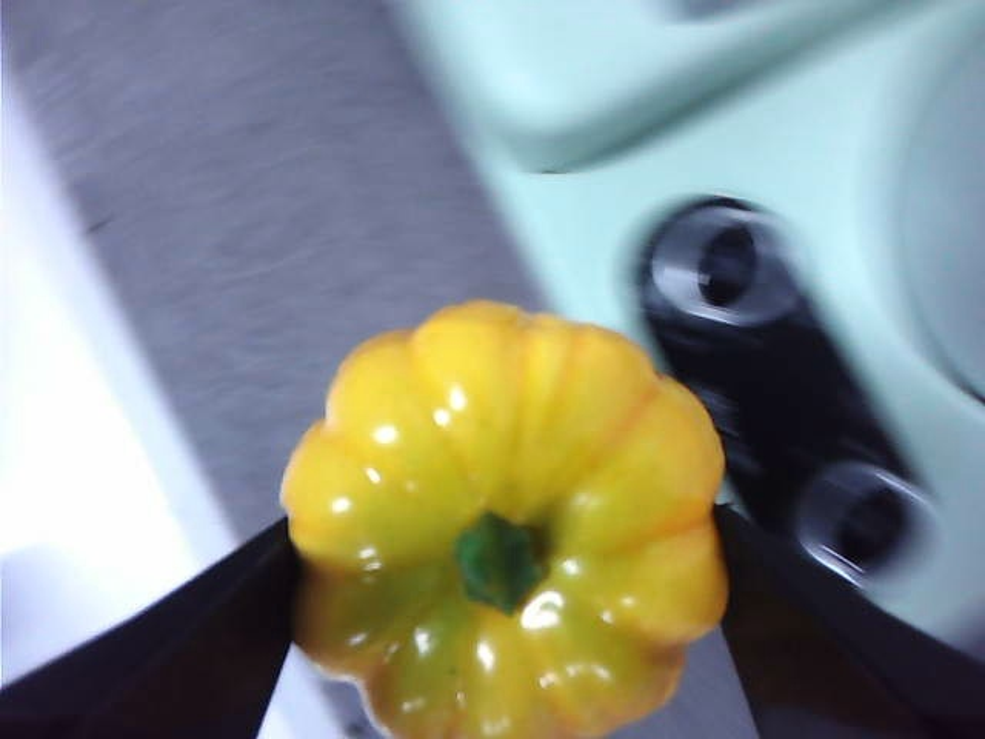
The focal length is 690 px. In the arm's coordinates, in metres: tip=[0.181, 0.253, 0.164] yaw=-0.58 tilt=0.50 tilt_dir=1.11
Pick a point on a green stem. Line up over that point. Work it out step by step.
Green stem: at (496, 562)
Where the gripper would land: (510, 534)
Gap right in the image ≈ -0.001 m
Gap up in the image ≈ -0.001 m
Image right, in the arm's axes = (cos(yaw), sin(yaw)) = (cos(-0.58), sin(-0.58)) = (0.836, -0.548)
Image up, in the arm's axes = (-sin(yaw), cos(yaw)) = (0.548, 0.836)
Move = gap right × image right + gap up × image up = -0.001 × (0.836, -0.548) + (-0.001) × (0.548, 0.836) = (-0.001, 0.000) m
Goal = tip + move = (0.181, 0.253) + (-0.001, 0.000) = (0.180, 0.253) m
Distance to move = √((-0.001)² + 0.000²) = 0.001 m
Lined up before the move (within 0.02 m)? 0.001 < 0.02, so yes
